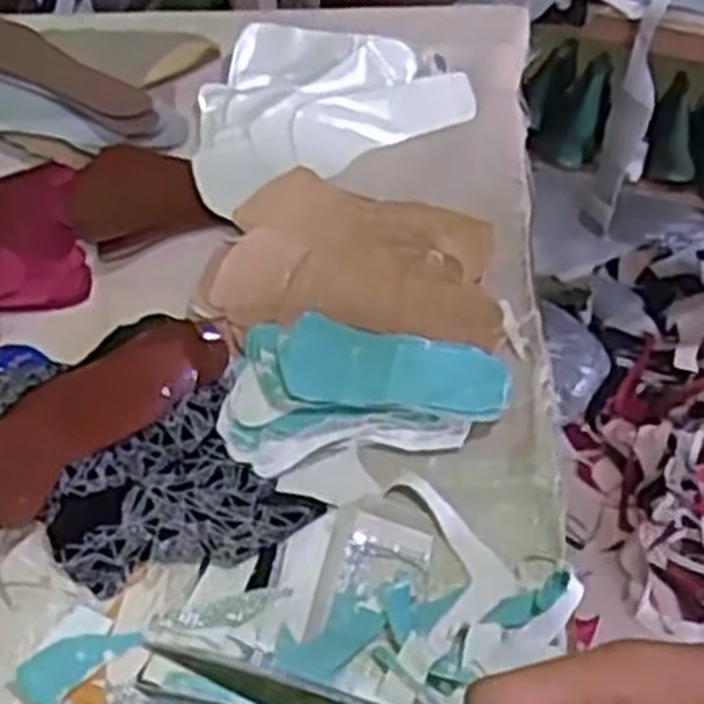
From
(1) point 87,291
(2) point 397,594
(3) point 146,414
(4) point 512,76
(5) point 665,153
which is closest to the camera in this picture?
(2) point 397,594

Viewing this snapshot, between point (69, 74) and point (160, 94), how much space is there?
78 millimetres

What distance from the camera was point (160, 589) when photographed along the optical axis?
0.70 m

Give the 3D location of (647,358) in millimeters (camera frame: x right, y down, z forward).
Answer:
(465, 11, 1685)

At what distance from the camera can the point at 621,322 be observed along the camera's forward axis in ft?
5.78

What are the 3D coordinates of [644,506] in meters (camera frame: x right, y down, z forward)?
(0.426, 0.225, 1.552)

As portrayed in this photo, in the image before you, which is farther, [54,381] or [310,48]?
[310,48]

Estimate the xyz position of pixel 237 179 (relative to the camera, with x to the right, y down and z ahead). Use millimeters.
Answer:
(-94, -141, 883)

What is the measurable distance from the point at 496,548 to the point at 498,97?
0.45 metres

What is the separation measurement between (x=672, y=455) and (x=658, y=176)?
0.41 metres

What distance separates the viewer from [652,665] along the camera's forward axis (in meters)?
0.29

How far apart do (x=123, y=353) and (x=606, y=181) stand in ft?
2.83

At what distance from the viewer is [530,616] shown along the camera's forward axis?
2.196 ft

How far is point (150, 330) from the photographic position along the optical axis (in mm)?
789

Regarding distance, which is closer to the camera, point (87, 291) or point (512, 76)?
point (87, 291)

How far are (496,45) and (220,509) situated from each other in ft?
1.76

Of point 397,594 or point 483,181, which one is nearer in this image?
point 397,594

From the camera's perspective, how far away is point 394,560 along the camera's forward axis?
716mm

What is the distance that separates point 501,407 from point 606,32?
2.140ft

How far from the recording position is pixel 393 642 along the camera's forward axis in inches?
26.48

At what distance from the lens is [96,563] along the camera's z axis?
706mm

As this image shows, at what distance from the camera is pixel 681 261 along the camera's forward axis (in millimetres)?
1819

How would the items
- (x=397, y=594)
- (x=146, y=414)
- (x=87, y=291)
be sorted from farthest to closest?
(x=87, y=291) → (x=146, y=414) → (x=397, y=594)
